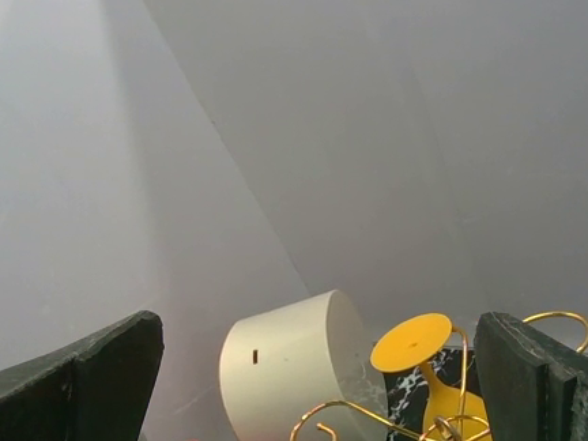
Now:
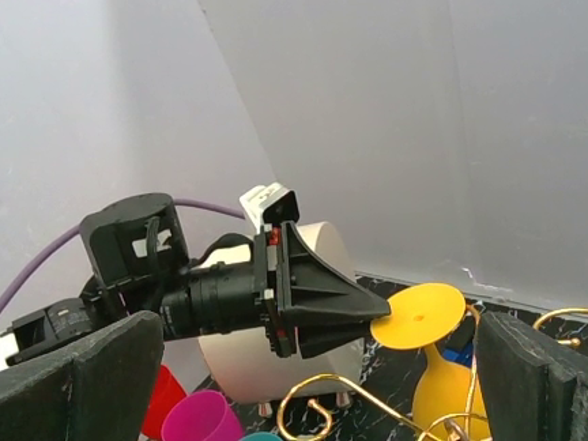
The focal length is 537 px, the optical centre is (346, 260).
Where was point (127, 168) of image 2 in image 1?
[154, 262]
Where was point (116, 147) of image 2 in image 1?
[143, 245]
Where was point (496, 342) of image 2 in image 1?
on the gripper
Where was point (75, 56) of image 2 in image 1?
[105, 170]
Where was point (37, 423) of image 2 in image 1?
on the gripper
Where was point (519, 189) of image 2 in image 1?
[512, 238]
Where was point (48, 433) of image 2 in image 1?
on the gripper
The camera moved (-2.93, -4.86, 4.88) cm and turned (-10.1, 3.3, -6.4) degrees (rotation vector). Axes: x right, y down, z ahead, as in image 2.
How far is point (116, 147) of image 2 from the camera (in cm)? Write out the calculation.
Match in image 1: (143, 245)
Lens distortion: small
With the camera's turn undone = (143, 245) rotated by (10.1, -3.3, 6.4) degrees = (110, 122)
Parallax in y = 122 - 147 = -25 px
Pixels from centre = 122 - 260 = -138 px
Depth = (focal length * move down - pixels from centre * move ahead) / parallax = (537 * (-4.86) - (-138) * 4.88) / (-25) = (-2609.82 - (-673.44)) / (-25) = -1936.38 / (-25) = 77.5 cm
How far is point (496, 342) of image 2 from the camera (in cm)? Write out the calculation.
Match in image 1: it moves with the camera, so can't triangulate
Depth by eye: about 13.1 cm
